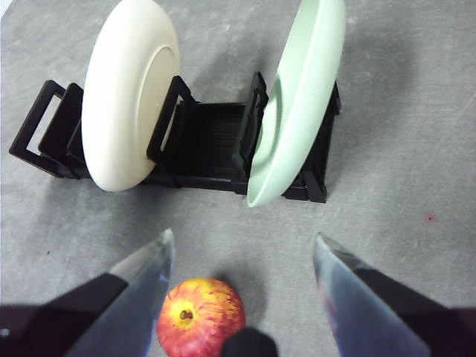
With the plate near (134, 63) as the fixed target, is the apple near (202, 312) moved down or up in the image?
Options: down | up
up
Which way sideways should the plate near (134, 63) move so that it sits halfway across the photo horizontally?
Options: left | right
right
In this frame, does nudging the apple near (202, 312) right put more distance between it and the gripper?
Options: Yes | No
No
